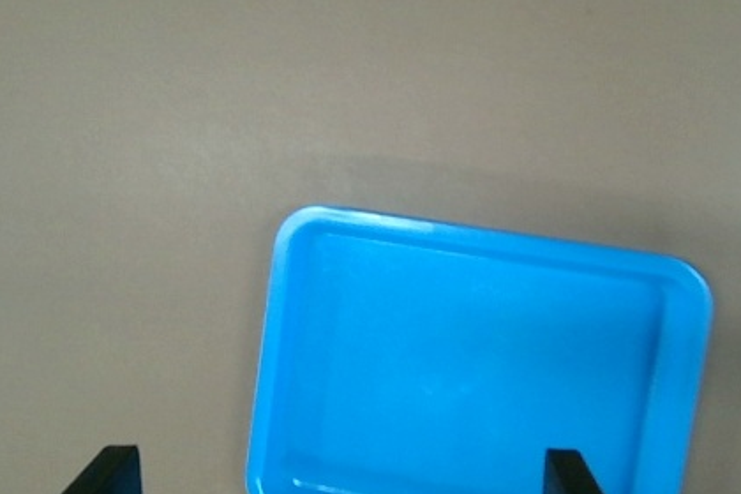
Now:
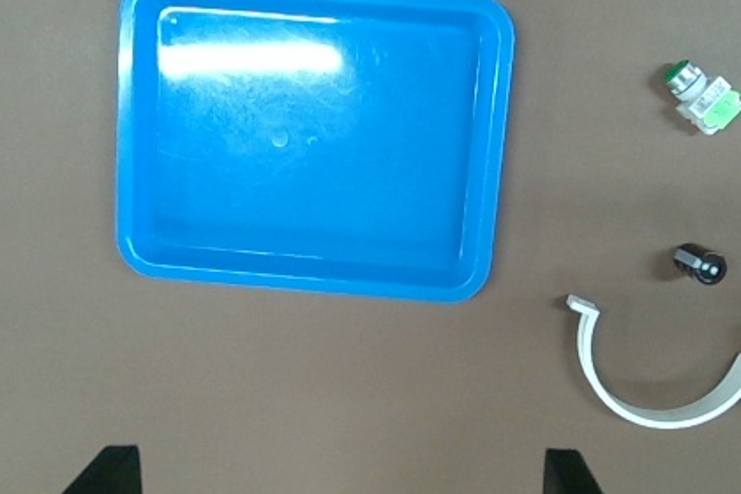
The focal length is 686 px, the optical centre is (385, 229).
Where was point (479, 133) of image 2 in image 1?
[659, 403]
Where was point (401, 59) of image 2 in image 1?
[574, 311]
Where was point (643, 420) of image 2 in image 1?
out of view
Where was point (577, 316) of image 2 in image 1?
out of view
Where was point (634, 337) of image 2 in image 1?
out of view
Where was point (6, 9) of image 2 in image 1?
[158, 224]
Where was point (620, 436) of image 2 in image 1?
out of view
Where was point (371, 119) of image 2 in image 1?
[535, 372]
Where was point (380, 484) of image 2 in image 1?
out of view
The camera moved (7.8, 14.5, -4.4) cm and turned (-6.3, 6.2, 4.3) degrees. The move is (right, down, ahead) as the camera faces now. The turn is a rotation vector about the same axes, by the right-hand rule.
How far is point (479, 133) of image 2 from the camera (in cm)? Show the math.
Same point in image 1: (659, 403)
Lens distortion: small
Corrected for the turn = (659, 403) rotated by (6.3, -6.2, -4.3) degrees = (581, 303)
Disparity in y = 303 − 133 = 170 px
Pixels from centre = 303 − 229 = 74 px
Depth = (focal length × move down − pixels from centre × move ahead) / disparity = (686 × 14.5 − 74 × (-4.4)) / 170 = (9947 − (-325.6)) / 170 = 10272.6 / 170 = 60.4 cm
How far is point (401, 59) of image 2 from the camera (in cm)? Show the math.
Same point in image 1: (574, 311)
Lens distortion: small
Corrected for the turn = (574, 311) rotated by (6.3, -6.2, -4.3) degrees = (498, 223)
Disparity in y = 223 − 59 = 164 px
Pixels from centre = 223 − 229 = -6 px
Depth = (focal length × move down − pixels from centre × move ahead) / disparity = (686 × 14.5 − (-6) × (-4.4)) / 164 = (9947 − 26.4) / 164 = 9920.6 / 164 = 60.5 cm
